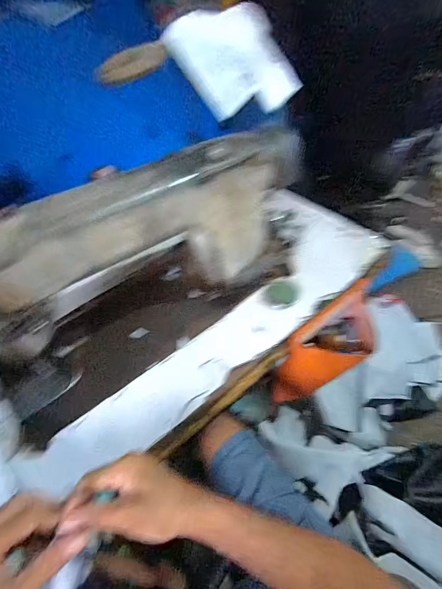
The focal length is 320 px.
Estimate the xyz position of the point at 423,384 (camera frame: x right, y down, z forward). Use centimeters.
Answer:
(72.1, 32.7, 106.6)

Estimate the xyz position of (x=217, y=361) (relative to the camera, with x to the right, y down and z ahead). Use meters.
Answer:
(-0.005, 0.100, 0.450)

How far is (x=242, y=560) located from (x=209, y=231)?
39.8 cm

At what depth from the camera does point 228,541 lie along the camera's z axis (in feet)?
0.946

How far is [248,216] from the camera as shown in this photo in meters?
0.496

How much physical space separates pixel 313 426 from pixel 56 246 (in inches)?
37.25

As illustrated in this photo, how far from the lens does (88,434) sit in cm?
38.7

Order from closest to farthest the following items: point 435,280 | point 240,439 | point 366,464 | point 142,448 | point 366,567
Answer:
point 366,567
point 142,448
point 240,439
point 366,464
point 435,280

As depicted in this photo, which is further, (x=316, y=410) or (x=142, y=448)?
(x=316, y=410)

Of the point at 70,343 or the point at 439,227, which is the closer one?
the point at 70,343

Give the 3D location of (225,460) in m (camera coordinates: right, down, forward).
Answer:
(0.008, 0.300, 0.534)

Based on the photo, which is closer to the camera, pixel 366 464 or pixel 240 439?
pixel 240 439

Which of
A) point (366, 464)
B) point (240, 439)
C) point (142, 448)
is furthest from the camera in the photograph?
point (366, 464)

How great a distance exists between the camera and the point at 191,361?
17.89 inches

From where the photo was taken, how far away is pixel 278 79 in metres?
0.667

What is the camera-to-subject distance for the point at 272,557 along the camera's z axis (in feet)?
0.947

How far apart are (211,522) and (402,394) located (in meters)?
1.007

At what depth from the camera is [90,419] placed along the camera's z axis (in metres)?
0.402

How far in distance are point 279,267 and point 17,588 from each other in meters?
0.508

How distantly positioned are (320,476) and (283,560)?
2.175 ft

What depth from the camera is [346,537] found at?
0.739 meters

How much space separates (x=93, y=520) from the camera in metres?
0.270

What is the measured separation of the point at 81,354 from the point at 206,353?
19.3 cm
